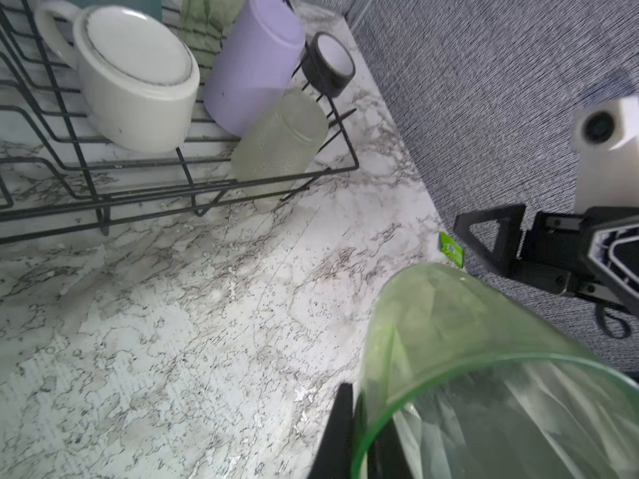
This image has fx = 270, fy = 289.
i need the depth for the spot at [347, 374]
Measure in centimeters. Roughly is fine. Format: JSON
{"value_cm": 35}
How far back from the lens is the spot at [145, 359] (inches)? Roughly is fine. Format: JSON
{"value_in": 10}
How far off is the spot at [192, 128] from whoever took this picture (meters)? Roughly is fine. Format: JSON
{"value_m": 0.35}
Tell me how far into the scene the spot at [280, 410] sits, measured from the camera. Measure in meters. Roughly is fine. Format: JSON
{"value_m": 0.30}
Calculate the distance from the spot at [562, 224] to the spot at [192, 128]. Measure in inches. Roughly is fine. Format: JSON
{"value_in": 16}
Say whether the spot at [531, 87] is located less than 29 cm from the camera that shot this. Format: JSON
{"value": false}
